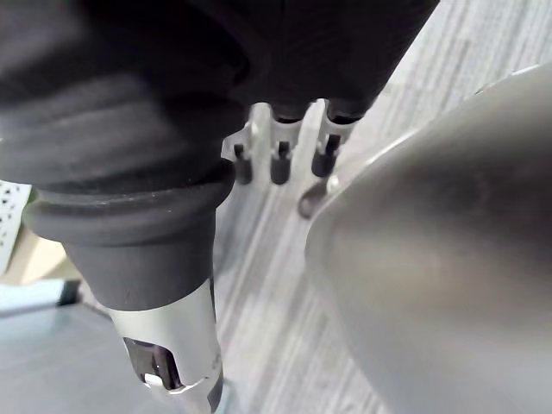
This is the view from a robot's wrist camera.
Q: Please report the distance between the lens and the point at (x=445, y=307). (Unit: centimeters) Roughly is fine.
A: About 13 cm
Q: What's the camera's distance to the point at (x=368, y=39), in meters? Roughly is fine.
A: About 0.06 m
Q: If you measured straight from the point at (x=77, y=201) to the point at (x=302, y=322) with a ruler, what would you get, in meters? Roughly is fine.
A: About 0.59 m
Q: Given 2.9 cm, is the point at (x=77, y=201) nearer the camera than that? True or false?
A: False
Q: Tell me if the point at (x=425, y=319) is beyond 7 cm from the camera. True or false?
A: True
